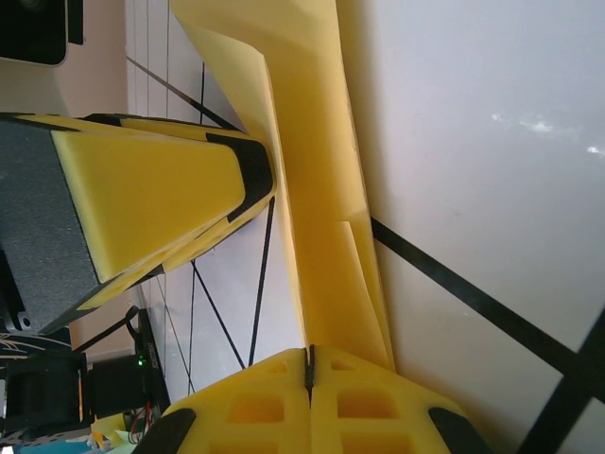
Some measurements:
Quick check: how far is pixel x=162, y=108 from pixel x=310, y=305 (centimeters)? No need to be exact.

Looks like 27 cm.

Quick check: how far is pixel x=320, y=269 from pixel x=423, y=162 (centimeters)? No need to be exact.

Looks like 4 cm.

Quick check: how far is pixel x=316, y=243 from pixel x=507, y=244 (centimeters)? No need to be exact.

Looks like 5 cm.

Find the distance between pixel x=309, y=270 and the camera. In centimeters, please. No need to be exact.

It's roughly 10 cm from the lens.

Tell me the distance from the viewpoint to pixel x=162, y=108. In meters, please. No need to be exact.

0.31 m from the camera.

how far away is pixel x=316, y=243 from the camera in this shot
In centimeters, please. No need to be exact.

Roughly 10 cm from the viewpoint.

